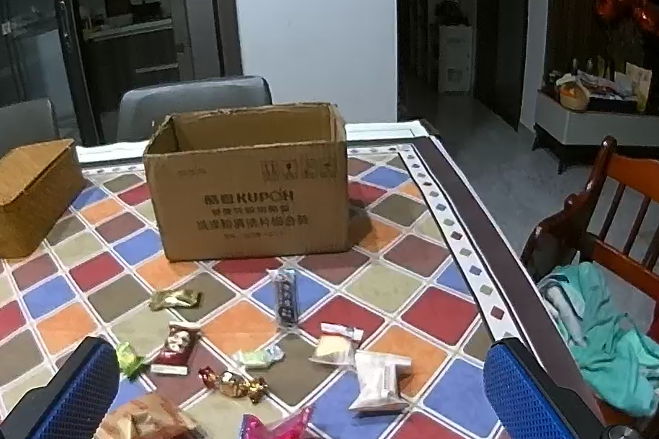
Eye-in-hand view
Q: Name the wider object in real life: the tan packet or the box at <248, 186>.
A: box
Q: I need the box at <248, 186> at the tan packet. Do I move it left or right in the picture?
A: left
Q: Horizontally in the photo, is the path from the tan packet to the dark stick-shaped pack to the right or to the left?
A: right
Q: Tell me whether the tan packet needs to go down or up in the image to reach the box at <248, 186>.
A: up
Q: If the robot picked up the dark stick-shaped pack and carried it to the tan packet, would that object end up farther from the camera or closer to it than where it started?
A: closer
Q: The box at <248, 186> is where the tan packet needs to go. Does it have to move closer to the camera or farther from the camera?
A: farther
